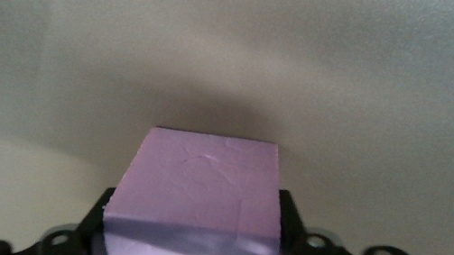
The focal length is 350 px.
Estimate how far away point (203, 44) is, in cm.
15.6
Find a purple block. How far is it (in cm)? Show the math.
Pixel: (193, 214)
Endpoints: (105, 211), (279, 211)
Size in the image = 279 − 105 = 174 px
Actual size ≈ 6.1 cm
Depth = focal length × actual size ÷ size in the image = 350 × 6.1 ÷ 174 = 12.3 cm
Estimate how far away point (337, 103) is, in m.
0.159
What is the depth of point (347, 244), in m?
0.191
